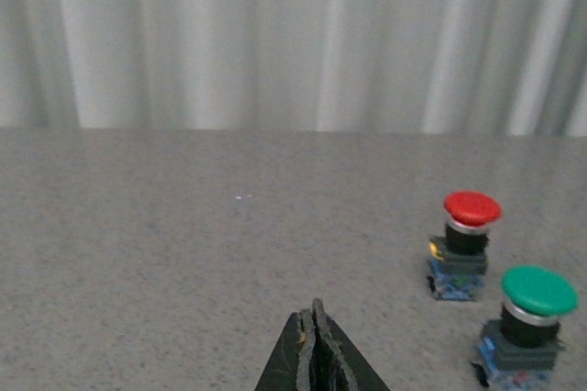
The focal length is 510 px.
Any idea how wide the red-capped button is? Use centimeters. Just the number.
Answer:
3.8
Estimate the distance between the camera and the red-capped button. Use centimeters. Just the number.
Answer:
34.7
